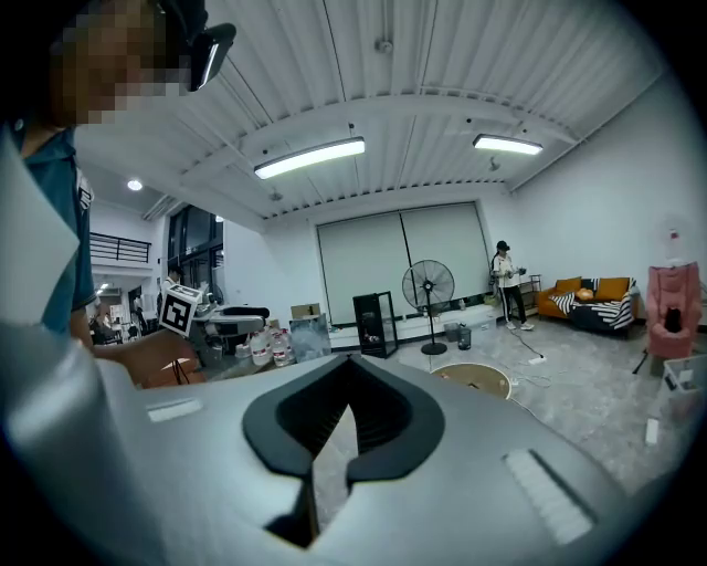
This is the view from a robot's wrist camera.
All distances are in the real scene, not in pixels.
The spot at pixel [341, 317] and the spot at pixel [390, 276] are 1.3 metres apart.
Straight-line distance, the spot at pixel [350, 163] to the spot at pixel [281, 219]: 2.0 metres.
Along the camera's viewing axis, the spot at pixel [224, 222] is 3.6 metres out.
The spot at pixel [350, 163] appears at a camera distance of 2.1 metres.
